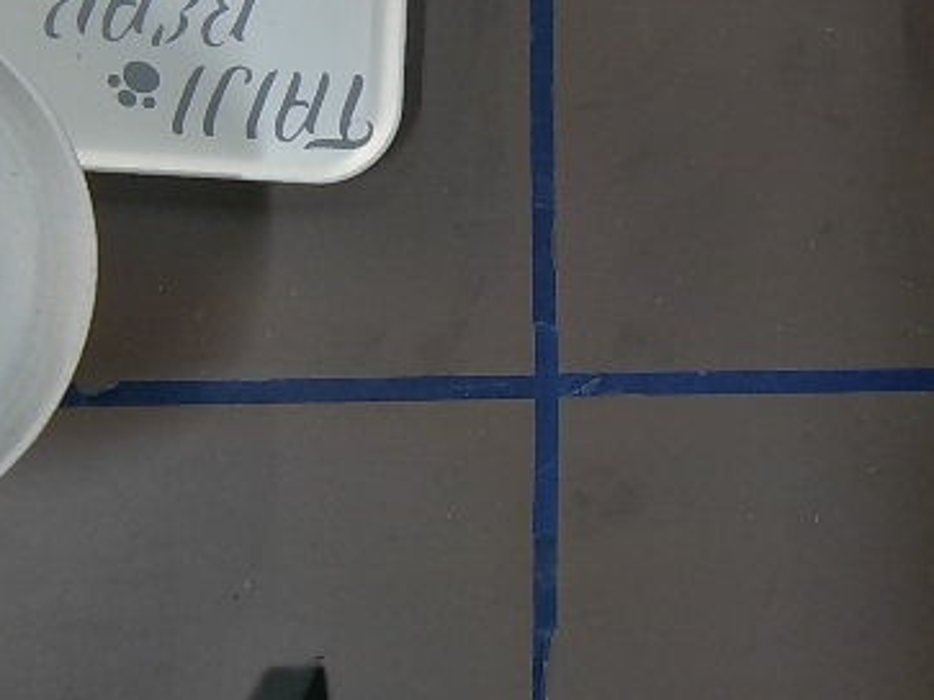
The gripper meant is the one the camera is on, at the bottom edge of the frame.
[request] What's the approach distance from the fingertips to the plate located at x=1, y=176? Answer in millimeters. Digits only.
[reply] 290
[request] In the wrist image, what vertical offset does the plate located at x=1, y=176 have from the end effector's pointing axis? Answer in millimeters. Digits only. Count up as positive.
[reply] +55
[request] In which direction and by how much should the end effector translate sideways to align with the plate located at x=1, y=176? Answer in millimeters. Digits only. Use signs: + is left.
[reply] +233
